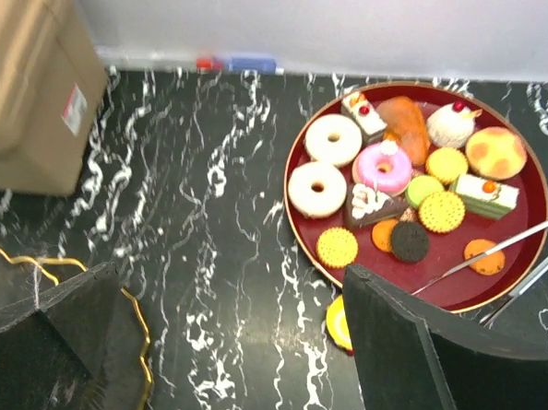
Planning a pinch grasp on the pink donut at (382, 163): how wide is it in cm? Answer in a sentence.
I'd put it at 6.4 cm.
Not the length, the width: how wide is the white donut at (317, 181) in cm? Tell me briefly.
Close to 6.8 cm.
